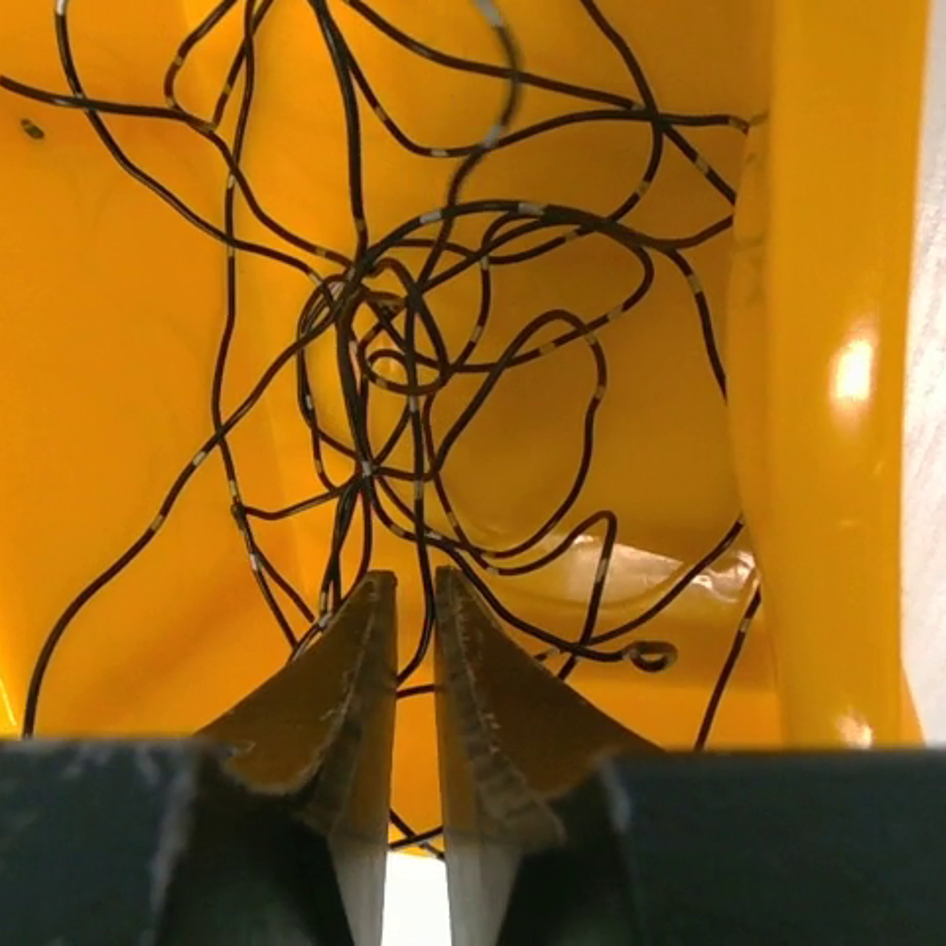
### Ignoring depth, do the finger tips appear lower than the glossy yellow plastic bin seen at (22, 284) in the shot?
Yes.

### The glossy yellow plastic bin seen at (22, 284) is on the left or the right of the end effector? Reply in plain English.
The glossy yellow plastic bin? left.

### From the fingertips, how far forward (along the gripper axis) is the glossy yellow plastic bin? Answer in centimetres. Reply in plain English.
Estimated 2.6 centimeters.

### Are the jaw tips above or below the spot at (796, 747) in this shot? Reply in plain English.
In the shot, the jaw tips are above the spot at (796, 747).

